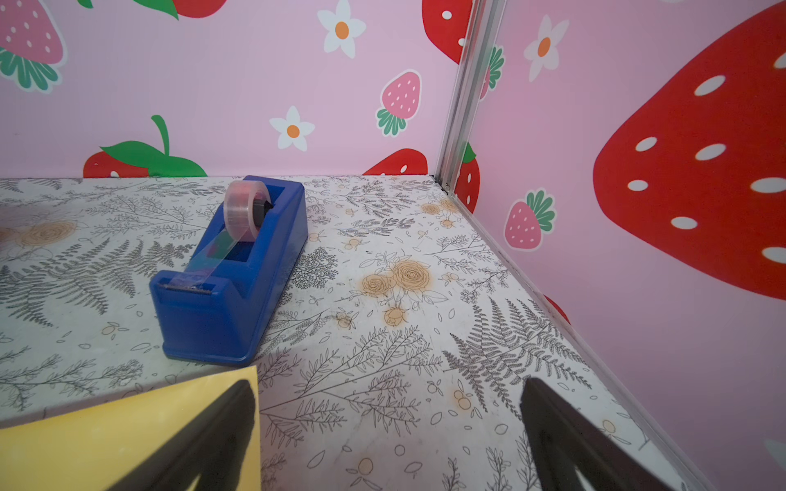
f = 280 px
Q1. If the gripper ignored the item closer to the image's top edge, which of the blue tape dispenser or the tape roll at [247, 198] would it pick?
A1. the blue tape dispenser

Q2. In the camera image, with column numbers increasing leftward, does the tape roll have a smaller or larger column number than the gripper?
A2. larger

